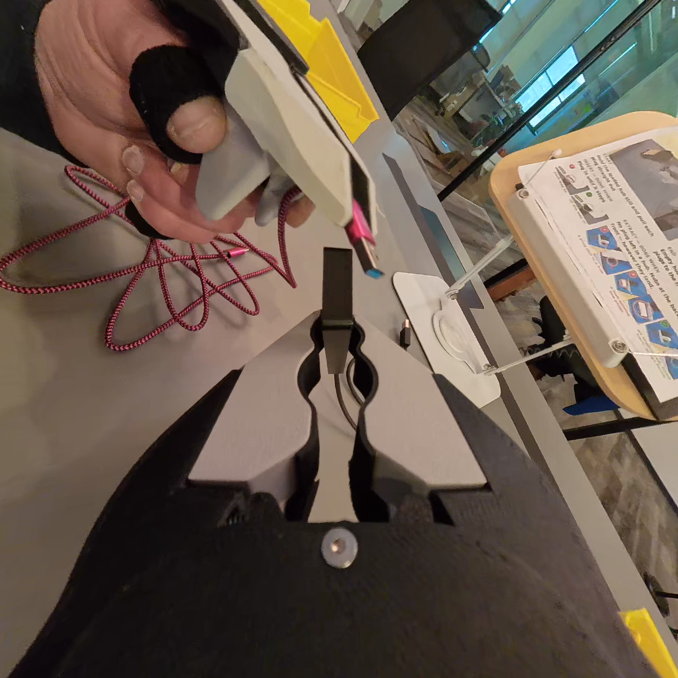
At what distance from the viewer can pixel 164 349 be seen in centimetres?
20.7

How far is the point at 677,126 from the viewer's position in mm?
354

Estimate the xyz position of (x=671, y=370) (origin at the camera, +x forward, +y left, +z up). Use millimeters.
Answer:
(277, -310, -30)

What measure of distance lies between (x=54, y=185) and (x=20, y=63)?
0.296 ft

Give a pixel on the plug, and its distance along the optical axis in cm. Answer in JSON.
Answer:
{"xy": [360, 239], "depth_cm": 10.2}

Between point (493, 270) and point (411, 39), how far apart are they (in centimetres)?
255.0

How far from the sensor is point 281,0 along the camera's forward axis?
0.41 m

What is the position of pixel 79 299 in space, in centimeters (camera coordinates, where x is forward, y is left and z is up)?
(19.0, 16.7, 2.5)

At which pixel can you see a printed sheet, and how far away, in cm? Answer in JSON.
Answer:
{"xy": [614, 239], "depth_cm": 32.3}

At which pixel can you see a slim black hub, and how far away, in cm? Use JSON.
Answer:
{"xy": [336, 285], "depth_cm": 10.2}

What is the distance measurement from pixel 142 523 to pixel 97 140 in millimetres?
185

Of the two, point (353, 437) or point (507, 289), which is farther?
point (507, 289)

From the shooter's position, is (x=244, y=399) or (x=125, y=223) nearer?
(x=244, y=399)

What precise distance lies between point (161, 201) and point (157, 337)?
0.318 feet

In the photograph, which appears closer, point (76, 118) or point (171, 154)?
point (171, 154)

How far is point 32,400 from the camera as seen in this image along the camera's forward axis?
156 millimetres

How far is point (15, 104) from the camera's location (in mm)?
151

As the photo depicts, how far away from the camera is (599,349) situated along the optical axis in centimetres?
28.9

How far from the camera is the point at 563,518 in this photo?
57mm

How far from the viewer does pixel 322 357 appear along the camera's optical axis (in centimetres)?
29.3
